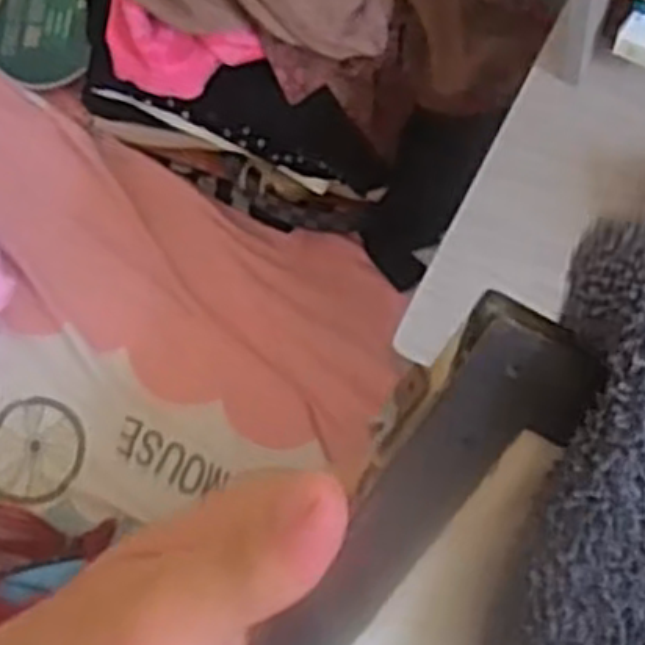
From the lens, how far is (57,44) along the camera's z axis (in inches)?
46.84

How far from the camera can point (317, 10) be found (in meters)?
0.904

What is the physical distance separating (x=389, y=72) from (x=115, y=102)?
0.280 m

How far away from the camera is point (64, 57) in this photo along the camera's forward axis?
118.6 centimetres

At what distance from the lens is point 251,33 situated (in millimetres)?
927

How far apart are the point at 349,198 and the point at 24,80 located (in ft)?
1.336

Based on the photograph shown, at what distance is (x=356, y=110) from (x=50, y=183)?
35.8 centimetres

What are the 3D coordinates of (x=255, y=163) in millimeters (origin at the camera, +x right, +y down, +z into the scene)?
(-63, -154, 1042)

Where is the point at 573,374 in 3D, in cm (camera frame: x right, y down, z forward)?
(5.3, 1.1, 22.4)

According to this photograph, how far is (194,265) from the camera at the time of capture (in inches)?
42.15

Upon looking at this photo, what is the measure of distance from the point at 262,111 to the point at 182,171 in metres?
0.174

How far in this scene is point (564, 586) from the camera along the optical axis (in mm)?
226

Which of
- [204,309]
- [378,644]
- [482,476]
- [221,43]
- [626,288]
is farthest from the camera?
[204,309]

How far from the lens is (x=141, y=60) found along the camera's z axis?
951mm

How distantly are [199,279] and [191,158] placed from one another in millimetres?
146

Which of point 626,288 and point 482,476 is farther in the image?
point 482,476

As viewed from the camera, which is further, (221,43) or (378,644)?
(221,43)

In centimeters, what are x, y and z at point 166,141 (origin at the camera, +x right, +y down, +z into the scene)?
(-16.4, -19.1, 114.5)

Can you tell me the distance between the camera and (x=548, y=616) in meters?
0.230

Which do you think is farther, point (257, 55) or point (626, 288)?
point (257, 55)

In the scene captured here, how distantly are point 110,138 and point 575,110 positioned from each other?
1.781 feet

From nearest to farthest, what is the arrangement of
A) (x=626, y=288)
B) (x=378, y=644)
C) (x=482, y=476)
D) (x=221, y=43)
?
(x=626, y=288), (x=482, y=476), (x=378, y=644), (x=221, y=43)

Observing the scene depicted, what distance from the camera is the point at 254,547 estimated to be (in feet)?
0.786
